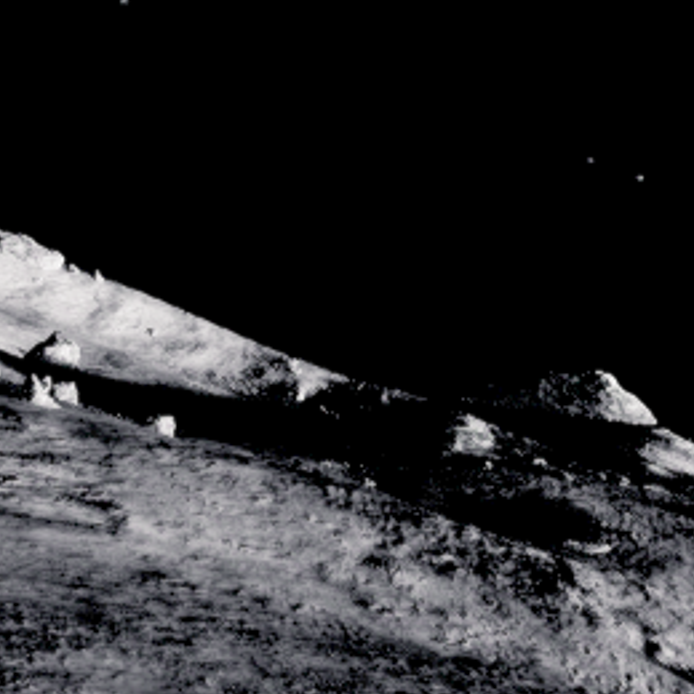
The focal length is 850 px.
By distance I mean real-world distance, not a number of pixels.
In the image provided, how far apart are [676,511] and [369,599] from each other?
3877 centimetres

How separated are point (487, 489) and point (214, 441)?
1492cm

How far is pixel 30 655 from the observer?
782cm

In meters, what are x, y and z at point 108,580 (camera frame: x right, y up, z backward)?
(-3.67, -3.49, -12.70)

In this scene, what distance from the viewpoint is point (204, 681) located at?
9.17 m

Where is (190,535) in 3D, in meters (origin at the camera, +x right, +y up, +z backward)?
(-3.86, -4.41, -20.27)

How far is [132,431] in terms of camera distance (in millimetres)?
33035

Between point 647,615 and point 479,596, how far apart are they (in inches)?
274

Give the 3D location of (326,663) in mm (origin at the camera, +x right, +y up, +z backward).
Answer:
(-441, -4360, -12527)

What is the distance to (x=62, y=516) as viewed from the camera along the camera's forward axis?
17.4 meters

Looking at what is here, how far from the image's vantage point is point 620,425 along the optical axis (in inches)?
2858

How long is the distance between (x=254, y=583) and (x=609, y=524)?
32406 mm

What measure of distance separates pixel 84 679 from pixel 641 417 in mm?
75877

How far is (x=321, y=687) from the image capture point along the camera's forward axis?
430 inches

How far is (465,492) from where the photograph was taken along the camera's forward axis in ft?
158

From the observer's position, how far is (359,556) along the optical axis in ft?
79.8

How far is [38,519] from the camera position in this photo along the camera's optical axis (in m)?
16.0
